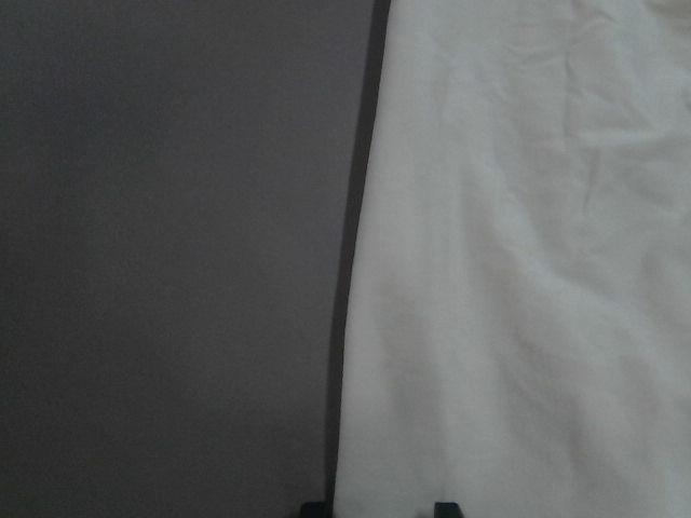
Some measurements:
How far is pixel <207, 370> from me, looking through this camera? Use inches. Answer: It's roughly 6.2 inches from the lens.
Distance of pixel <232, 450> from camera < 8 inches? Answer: Yes.
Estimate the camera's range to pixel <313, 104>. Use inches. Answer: It's roughly 7.3 inches from the lens.
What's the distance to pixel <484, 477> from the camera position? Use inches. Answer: The camera is 6.4 inches from pixel <484, 477>.
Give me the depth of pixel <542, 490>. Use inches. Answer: It's 6.5 inches away.
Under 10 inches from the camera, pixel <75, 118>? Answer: Yes.
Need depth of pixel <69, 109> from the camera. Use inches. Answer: It's about 6.6 inches away.
